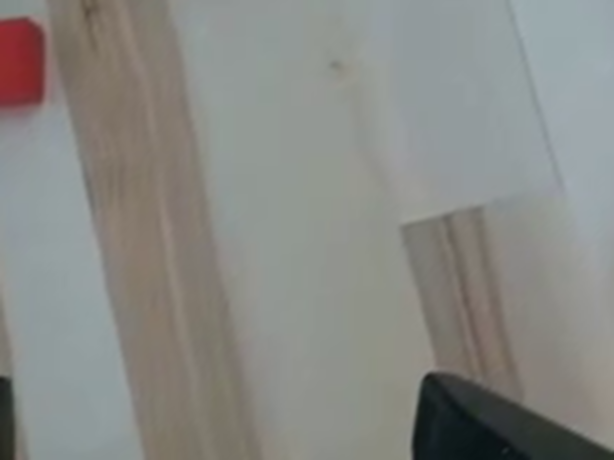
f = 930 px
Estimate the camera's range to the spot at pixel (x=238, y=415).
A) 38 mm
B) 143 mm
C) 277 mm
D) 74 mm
C
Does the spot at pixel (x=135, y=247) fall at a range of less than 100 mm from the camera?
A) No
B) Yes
A
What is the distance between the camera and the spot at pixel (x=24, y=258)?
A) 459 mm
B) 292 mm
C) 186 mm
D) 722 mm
B
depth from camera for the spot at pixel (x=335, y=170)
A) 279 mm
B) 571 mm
A
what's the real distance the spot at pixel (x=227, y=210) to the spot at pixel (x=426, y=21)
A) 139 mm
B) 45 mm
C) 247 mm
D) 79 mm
D
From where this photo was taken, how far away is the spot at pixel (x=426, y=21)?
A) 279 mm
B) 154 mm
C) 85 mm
A
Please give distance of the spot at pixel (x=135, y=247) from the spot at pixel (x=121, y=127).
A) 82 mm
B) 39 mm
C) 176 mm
B
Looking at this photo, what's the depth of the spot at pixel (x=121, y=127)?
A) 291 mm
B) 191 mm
A
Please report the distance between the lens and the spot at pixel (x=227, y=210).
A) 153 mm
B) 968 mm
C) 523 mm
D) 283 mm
D
